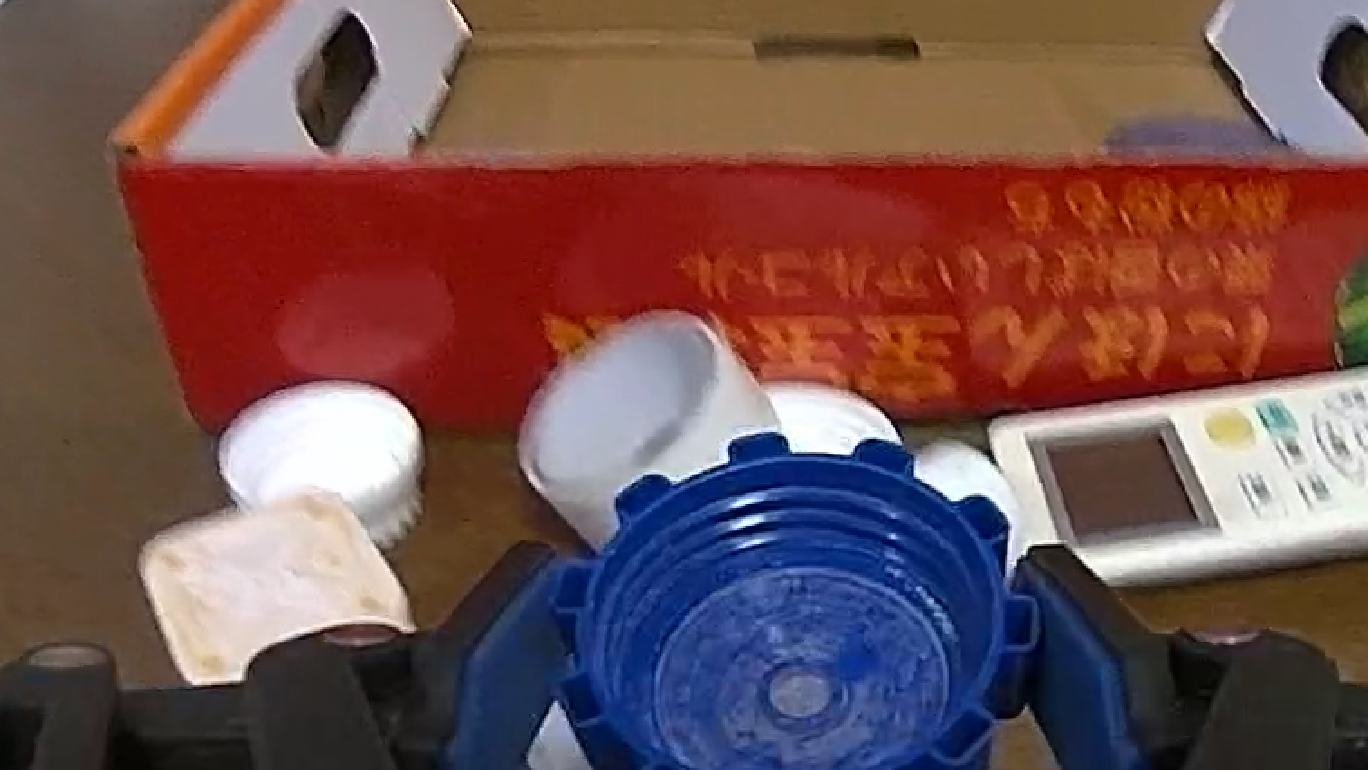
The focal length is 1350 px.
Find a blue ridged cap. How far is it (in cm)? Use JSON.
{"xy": [799, 647], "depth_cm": 14.3}
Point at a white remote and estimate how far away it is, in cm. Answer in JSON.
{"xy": [1361, 460], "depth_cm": 25.2}
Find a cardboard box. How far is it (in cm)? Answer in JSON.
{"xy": [497, 167], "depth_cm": 24.9}
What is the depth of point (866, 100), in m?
0.444
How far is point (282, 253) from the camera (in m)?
0.258
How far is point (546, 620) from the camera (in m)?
0.133
